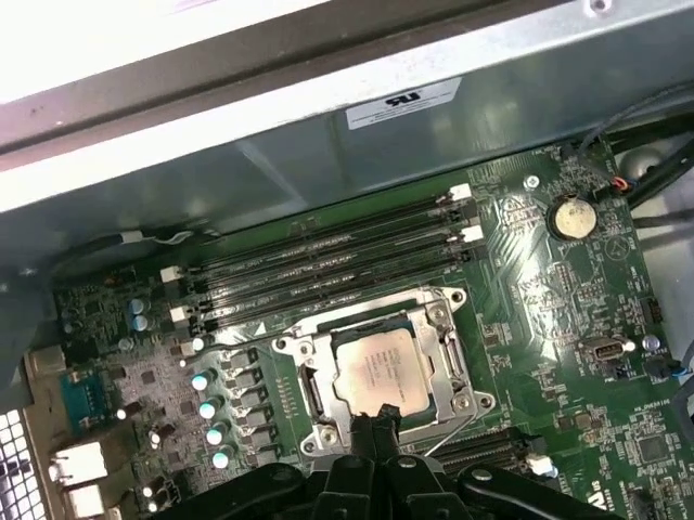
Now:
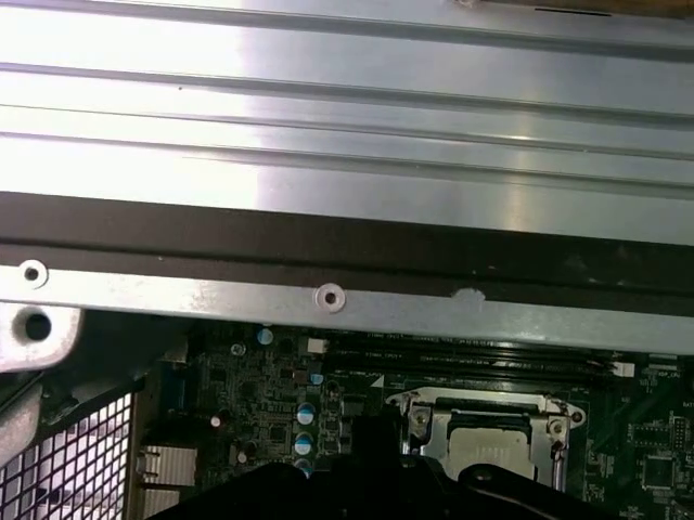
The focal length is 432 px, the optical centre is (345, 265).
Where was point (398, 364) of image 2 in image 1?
[271, 305]
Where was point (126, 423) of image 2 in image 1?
[19, 437]
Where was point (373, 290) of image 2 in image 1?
moved
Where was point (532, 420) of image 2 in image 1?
[410, 314]
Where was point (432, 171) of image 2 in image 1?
hidden
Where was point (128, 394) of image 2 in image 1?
[13, 411]
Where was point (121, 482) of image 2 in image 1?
[34, 491]
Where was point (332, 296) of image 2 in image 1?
moved
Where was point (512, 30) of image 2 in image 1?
out of view
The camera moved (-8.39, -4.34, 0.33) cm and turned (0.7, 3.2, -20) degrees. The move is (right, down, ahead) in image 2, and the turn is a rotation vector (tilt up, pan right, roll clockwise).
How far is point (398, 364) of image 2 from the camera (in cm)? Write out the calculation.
Same point in image 1: (271, 305)
Lens distortion: small
Corrected for the turn = (271, 305) rotated by (-0.7, -3.2, 20) degrees = (236, 278)
Shift in x = 236 - 398 = -162 px
Pixels from centre = 236 - 345 = -109 px
Depth = (focal length * move right - pixels from centre * move ahead) / shift = (432 * (-8.39) - (-109) * 0.33) / (-162) = (-3624.48 - (-35.97)) / (-162) = -3588.51 / (-162) = 22.2 cm
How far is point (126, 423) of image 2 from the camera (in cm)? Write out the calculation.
Same point in image 1: (19, 437)
Lens distortion: small
Corrected for the turn = (19, 437) rotated by (-0.7, -3.2, 20) degrees = (-65, 319)
Shift in x = -65 - 126 = -191 px
Pixels from centre = -65 - 345 = -410 px
Depth = (focal length * move right - pixels from centre * move ahead) / shift = (432 * (-8.39) - (-410) * 0.33) / (-191) = (-3624.48 - (-135.3)) / (-191) = -3489.18 / (-191) = 18.3 cm
